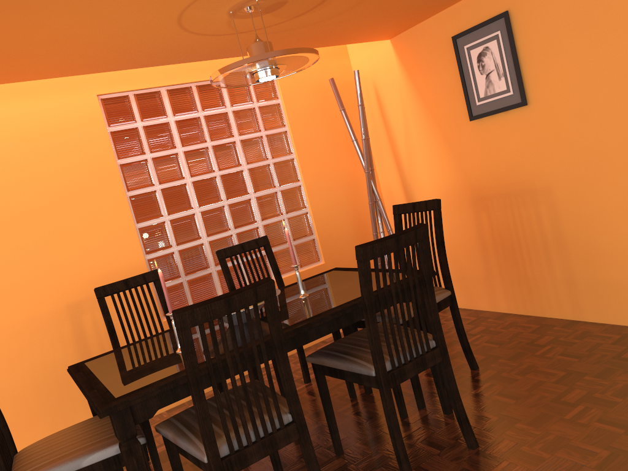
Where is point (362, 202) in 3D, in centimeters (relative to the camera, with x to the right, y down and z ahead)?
(33, -23, 368)

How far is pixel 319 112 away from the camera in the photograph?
353 cm

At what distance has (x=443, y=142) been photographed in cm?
317

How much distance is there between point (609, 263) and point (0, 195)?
288 centimetres

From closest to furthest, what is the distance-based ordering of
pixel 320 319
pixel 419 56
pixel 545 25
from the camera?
pixel 320 319
pixel 545 25
pixel 419 56

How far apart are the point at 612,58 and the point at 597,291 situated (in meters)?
1.07

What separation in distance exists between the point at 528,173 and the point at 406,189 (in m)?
0.93

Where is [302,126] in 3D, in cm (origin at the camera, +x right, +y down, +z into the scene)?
(-7, -70, 346)

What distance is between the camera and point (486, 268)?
3155 millimetres

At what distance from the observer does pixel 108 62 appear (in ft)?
7.59

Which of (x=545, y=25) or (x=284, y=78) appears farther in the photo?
(x=284, y=78)

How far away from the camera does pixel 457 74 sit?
2955 millimetres

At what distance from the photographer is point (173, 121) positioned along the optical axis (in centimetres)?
305

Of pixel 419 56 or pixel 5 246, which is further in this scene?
pixel 419 56

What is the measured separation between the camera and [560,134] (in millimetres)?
2551

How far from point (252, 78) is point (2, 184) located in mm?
1371

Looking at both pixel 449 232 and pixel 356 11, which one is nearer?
pixel 356 11

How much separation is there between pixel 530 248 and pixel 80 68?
2.33m

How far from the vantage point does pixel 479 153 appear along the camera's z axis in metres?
2.97

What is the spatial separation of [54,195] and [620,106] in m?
2.64

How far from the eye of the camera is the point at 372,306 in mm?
1671

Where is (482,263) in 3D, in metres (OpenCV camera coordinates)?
(0.98, 0.16, 3.17)

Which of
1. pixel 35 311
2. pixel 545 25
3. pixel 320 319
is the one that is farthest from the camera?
pixel 35 311
